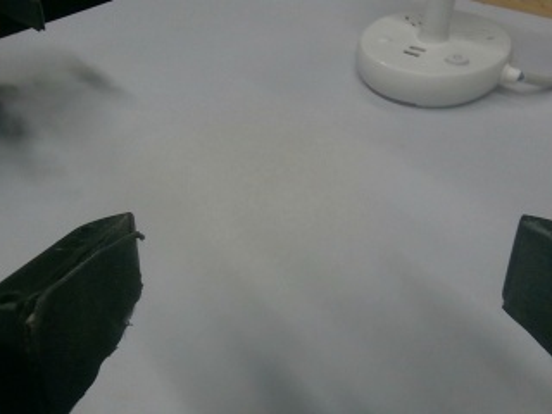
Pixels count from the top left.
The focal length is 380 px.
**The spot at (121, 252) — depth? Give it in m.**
0.079m

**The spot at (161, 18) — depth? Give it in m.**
0.454m

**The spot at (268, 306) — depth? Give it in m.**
0.191m

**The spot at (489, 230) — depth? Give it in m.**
0.206m

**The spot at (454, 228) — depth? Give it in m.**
0.210m

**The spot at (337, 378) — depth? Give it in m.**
0.164m

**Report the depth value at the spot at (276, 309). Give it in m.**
0.189m

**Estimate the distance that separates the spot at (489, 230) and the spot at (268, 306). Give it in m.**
0.129m

